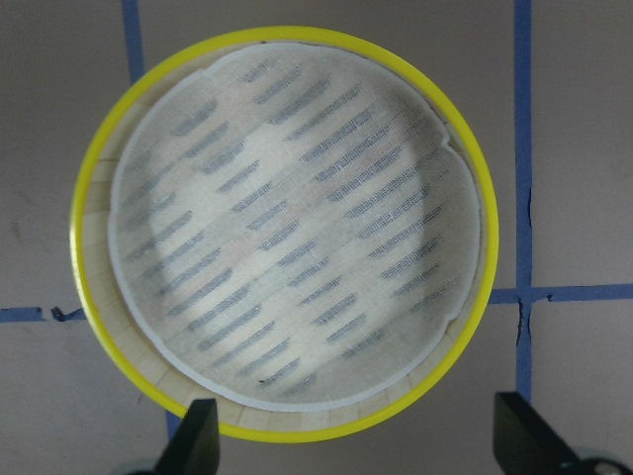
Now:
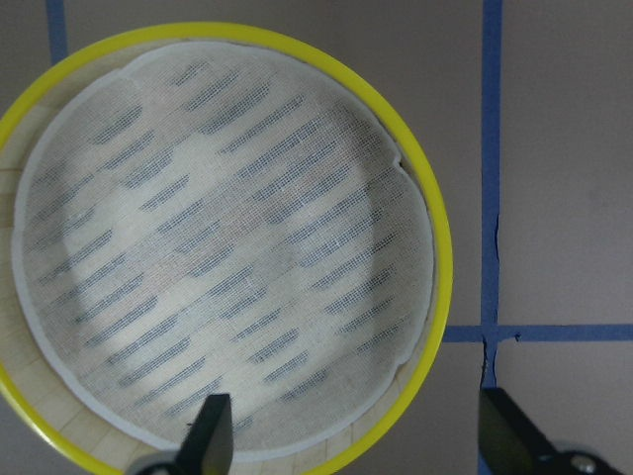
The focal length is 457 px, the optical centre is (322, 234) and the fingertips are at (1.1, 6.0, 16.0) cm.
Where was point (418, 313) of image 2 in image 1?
[465, 275]
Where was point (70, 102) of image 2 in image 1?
[160, 99]
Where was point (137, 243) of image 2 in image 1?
[215, 222]
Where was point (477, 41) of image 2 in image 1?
[509, 33]
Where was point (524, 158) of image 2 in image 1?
[553, 137]
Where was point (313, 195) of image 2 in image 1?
[369, 174]
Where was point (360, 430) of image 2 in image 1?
[417, 377]
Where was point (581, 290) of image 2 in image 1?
[606, 253]
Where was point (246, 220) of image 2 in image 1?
[310, 198]
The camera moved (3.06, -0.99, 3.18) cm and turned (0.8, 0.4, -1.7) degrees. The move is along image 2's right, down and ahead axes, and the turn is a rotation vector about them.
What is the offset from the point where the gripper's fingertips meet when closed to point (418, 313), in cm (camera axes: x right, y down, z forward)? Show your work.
Match in image 1: (465, 275)
Lens distortion: small
With the camera's turn undone = (465, 275) rotated by (-0.8, -0.4, 1.7) degrees = (460, 286)
Disparity in x = 460 − 418 = 42 px
Pixels from centre = 460 − 322 = 138 px
Depth = (focal length × move right − pixels from centre × move ahead) ÷ disparity = (457 × 3.06 − 138 × 3.18) ÷ 42 = (1398.42 − 438.84) ÷ 42 = 959.58 ÷ 42 = 22.8 cm
Right of the camera = (x − centre x) × depth ÷ focal length = (418 − 322) × 22.8 ÷ 457 = 4.8 cm
Down from the camera = (y − centre y) × depth ÷ focal length = (313 − 234) × 22.8 ÷ 457 = 3.9 cm
Offset = (right, down, depth) − fingertips = (4.8, 3.9, 22.8) − (1.1, 6.0, 16.0) = (3.7, -2.1, 6.8) cm
Between the fingers? no
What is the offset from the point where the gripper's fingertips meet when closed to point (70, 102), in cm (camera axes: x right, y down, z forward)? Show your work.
Match in image 1: (160, 99)
Lens distortion: small
With the camera's turn undone = (160, 99) rotated by (-0.8, -0.4, 1.7) degrees = (161, 101)
Disparity in x = 161 − 70 = 91 px
Pixels from centre = 161 − 322 = -161 px
Depth = (focal length × move right − pixels from centre × move ahead) ÷ disparity = (457 × 3.06 − (-161) × 3.18) ÷ 91 = (1398.42 − (-511.98)) ÷ 91 = 1910.4 ÷ 91 = 21.0 cm
Right of the camera = (x − centre x) × depth ÷ focal length = (70 − 322) × 21.0 ÷ 457 = -11.6 cm
Down from the camera = (y − centre y) × depth ÷ focal length = (102 − 234) × 21.0 ÷ 457 = -6.1 cm
Offset = (right, down, depth) − fingertips = (-11.6, -6.1, 21.0) − (1.1, 6.0, 16.0) = (-12.7, -12.1, 5.0) cm
Between the fingers? no
